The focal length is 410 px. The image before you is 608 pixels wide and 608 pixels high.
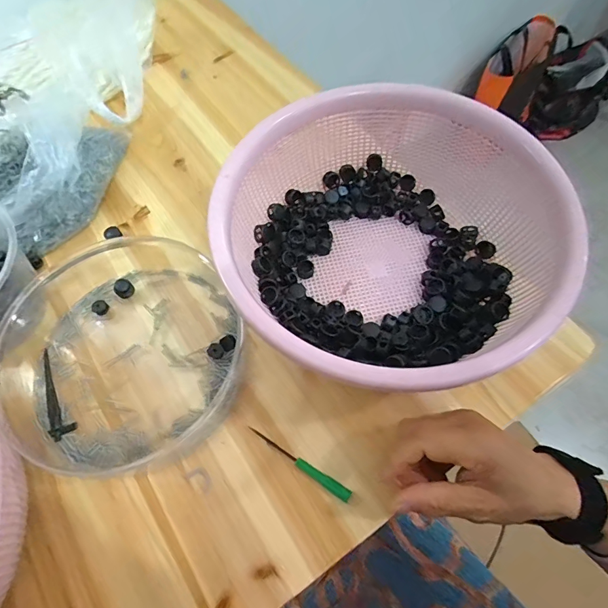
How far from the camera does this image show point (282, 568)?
301mm

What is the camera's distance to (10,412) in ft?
1.18

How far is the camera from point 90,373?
0.37 metres

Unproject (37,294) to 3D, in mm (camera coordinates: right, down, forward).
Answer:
(-266, -10, 407)

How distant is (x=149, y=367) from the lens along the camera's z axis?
37.3 centimetres

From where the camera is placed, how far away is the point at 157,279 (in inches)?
16.22

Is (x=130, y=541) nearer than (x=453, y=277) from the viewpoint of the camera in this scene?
Yes

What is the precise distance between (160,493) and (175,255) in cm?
22.4

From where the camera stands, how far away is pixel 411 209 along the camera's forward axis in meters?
0.42

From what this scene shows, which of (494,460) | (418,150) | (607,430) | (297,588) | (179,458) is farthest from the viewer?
(607,430)

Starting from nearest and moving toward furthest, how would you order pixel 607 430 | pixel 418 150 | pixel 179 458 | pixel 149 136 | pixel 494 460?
pixel 494 460
pixel 179 458
pixel 418 150
pixel 149 136
pixel 607 430

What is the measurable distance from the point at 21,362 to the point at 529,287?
1.498 ft

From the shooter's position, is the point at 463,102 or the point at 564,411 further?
the point at 564,411

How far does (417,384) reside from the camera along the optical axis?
0.842ft

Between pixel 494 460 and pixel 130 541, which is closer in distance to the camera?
pixel 494 460

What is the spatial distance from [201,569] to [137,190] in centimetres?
38.4

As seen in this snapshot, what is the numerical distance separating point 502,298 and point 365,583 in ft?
1.42

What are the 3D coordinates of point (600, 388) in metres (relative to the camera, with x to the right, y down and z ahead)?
(0.797, 0.226, 1.093)

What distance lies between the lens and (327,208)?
42.5 cm

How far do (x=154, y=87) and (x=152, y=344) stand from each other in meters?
0.37

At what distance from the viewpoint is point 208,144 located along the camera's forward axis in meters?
0.49

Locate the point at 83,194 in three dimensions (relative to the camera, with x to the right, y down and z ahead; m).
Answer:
(-0.234, -0.117, 0.433)

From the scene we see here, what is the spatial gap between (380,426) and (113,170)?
40.4cm
